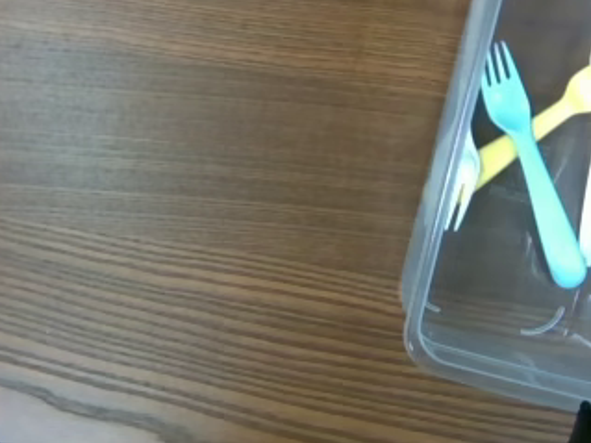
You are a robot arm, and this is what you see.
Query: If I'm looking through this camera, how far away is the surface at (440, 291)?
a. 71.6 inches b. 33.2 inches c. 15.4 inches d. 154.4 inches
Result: c
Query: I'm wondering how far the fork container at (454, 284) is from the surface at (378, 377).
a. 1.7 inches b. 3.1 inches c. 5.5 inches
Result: b
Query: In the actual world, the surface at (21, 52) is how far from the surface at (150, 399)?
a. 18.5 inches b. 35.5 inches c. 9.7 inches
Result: c
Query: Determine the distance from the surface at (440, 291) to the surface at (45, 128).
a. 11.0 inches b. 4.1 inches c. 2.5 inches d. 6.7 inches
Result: a
